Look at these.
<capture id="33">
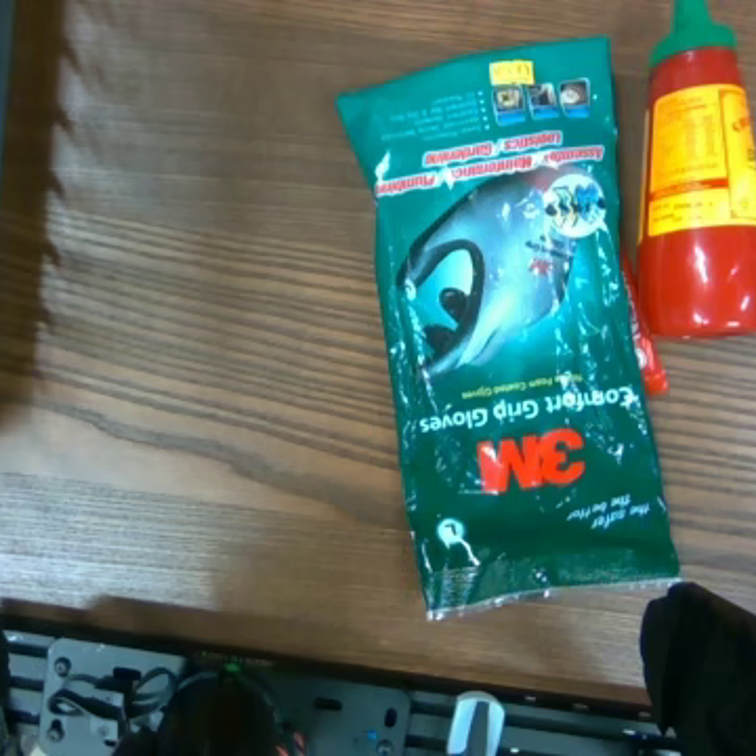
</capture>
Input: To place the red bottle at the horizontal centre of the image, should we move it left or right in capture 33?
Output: Left.
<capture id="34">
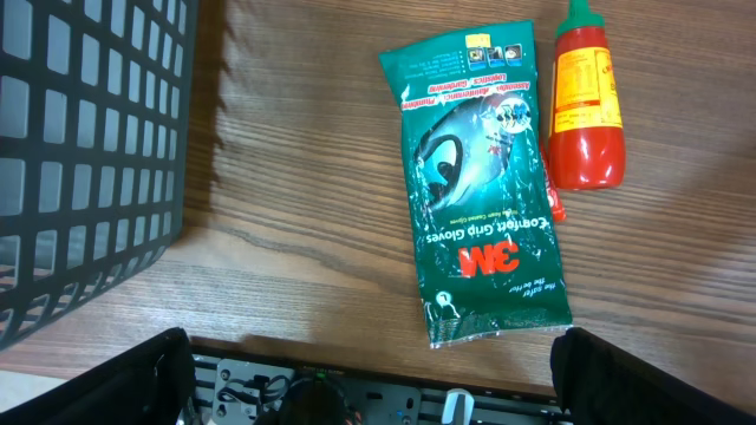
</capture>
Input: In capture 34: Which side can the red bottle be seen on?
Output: Right.
